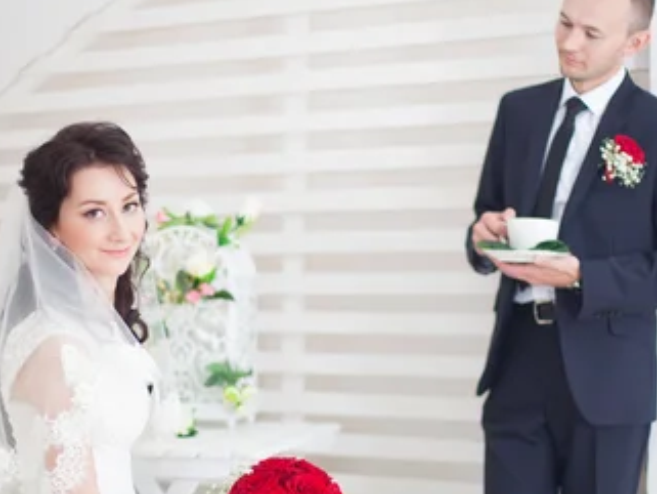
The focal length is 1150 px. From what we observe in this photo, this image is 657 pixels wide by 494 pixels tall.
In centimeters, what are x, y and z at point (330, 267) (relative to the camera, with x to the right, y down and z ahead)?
(1, 7, 368)

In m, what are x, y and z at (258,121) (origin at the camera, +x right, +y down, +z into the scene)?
(-0.21, -0.37, 3.46)

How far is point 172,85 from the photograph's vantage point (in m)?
3.61

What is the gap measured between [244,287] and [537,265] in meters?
0.86

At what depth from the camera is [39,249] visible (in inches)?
85.6

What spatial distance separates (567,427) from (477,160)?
32.8 inches

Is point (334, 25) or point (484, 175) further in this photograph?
point (334, 25)

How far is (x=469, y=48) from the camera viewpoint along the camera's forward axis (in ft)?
11.6

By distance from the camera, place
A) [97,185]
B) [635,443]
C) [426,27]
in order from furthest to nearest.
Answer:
[426,27], [635,443], [97,185]

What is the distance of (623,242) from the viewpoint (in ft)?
8.80

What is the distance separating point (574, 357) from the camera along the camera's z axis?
261 cm

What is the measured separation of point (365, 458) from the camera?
3576 millimetres

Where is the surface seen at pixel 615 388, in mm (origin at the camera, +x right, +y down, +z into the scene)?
(659, 324, 2616)

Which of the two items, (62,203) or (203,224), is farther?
(203,224)

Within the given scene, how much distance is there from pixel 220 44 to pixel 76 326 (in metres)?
1.63

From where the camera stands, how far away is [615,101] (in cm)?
273

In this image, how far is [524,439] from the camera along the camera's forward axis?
2747 millimetres

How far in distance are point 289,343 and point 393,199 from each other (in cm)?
54

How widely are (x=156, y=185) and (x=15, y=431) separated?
1.78 metres

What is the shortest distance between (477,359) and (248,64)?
1.22m

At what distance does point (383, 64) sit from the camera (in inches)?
143

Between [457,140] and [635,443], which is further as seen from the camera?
[457,140]

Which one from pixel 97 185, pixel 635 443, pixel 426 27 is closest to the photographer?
pixel 97 185
